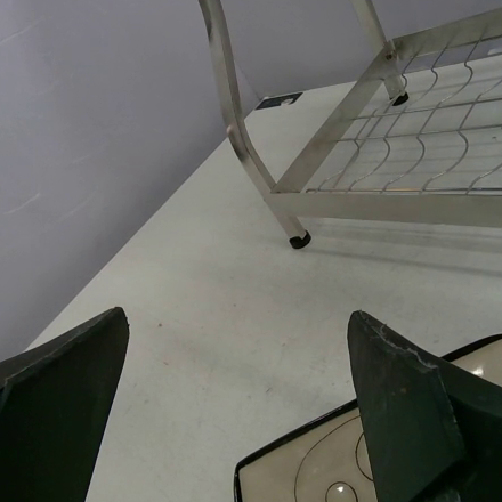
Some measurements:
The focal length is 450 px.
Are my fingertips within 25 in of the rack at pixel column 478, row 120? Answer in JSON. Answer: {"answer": true}
